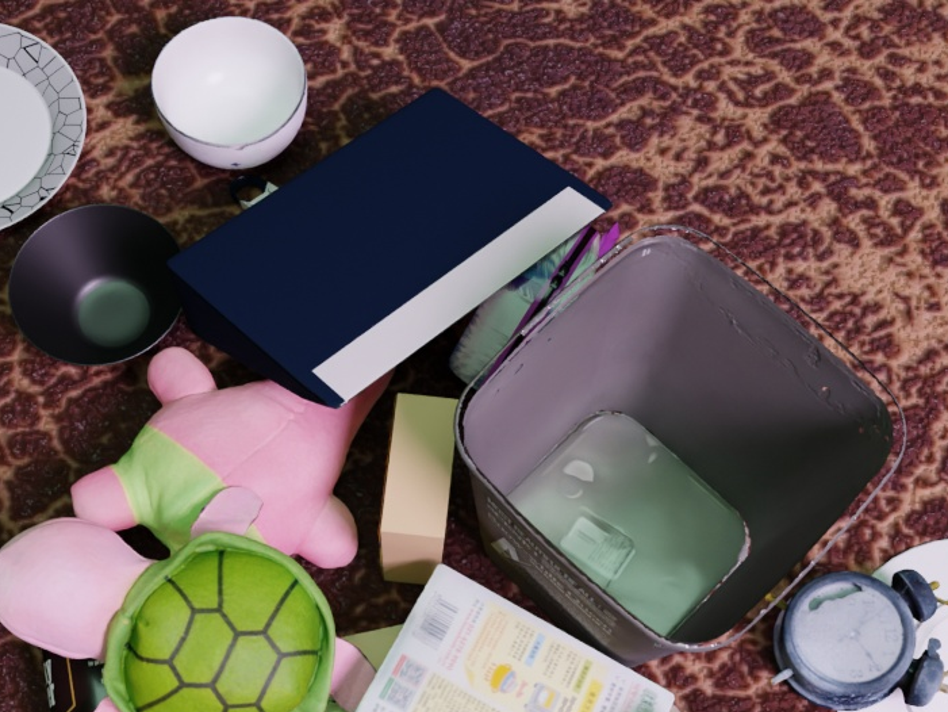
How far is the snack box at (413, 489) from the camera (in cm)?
80.4
